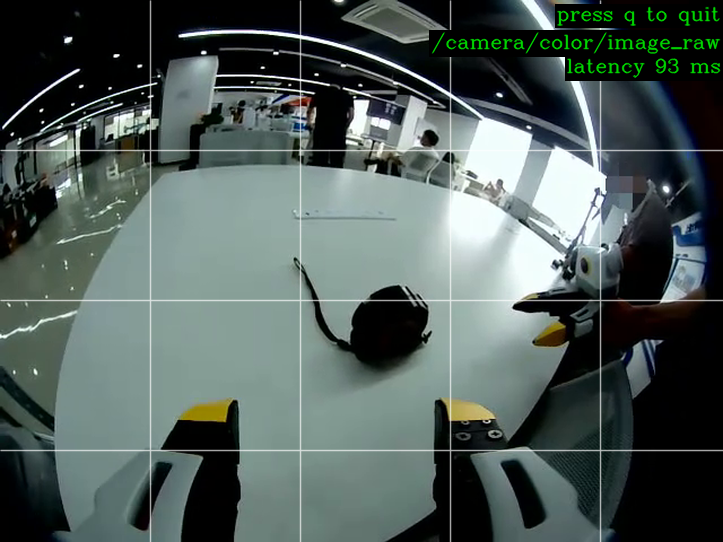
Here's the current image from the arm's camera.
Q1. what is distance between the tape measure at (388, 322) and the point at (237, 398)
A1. 177 mm

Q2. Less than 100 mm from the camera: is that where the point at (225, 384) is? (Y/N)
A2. N

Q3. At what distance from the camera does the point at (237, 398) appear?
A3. 203 mm

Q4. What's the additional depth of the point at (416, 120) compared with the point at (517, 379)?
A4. 4493 mm

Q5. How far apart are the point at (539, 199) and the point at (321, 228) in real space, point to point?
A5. 5395 mm

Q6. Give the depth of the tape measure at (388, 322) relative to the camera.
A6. 253 mm

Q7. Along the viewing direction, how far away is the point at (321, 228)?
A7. 506 mm

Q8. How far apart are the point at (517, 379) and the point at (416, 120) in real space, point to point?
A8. 6398 mm

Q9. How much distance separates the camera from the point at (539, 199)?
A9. 3592 mm

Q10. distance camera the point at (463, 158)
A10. 5084 mm

